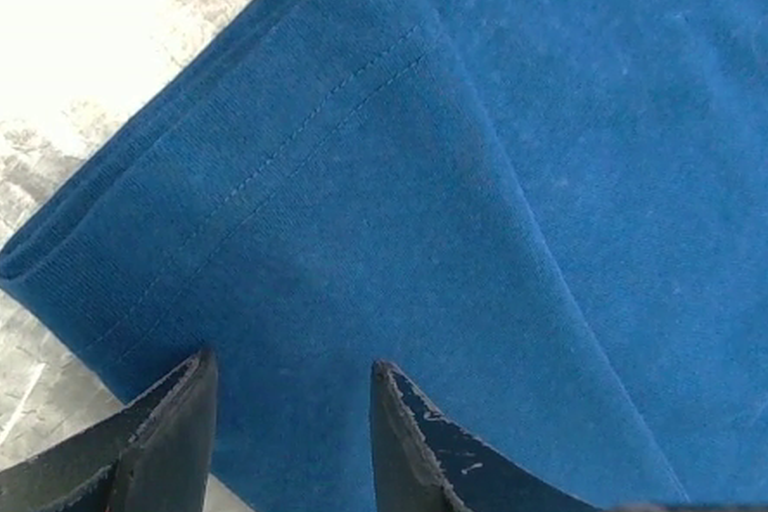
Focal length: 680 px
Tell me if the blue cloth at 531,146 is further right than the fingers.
yes
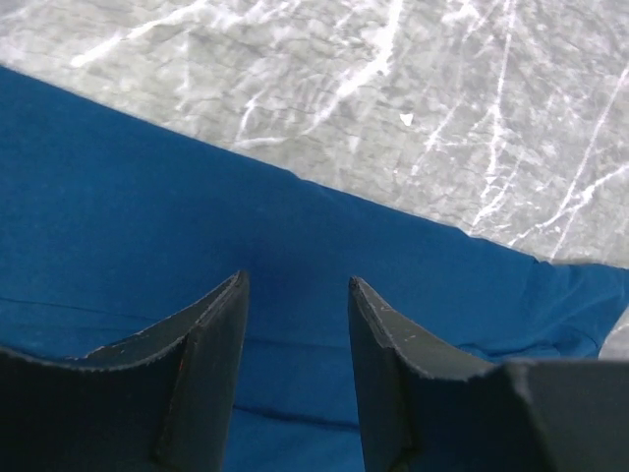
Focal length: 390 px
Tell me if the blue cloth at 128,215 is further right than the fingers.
no
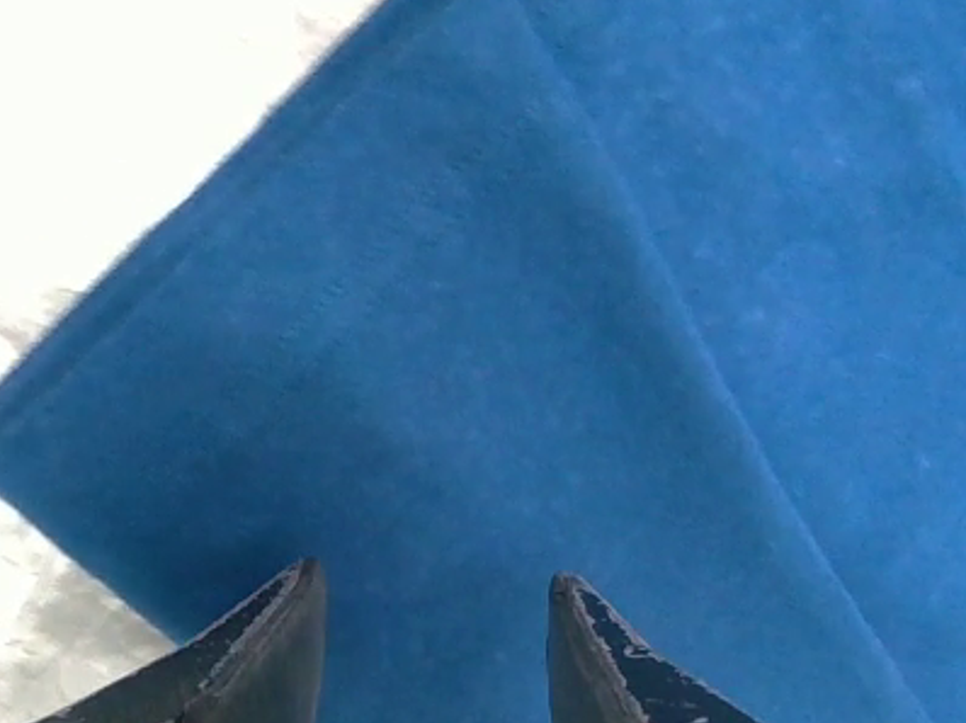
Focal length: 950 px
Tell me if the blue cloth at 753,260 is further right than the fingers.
yes
